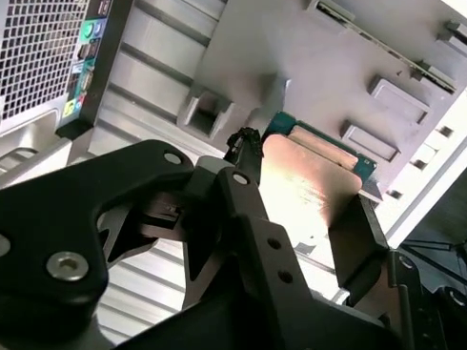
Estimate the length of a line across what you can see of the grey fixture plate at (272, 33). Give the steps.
Physical size ≈ 22.2 cm
Opposite edges: (213, 37), (453, 101)
Apparent size = √((453 − 213)² + (101 − 37)²) = 248 px
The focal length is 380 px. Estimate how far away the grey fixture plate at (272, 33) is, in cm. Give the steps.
Depth = focal length × physical size / apparent size = 380 × 22.2 / 248 = 34.0 cm
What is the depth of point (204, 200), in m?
0.108
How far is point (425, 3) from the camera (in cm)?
30.5
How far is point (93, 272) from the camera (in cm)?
6.7
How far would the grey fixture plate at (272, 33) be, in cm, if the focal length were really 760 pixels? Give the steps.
Depth = focal length × physical size / apparent size = 760 × 22.2 / 248 = 68.0 cm
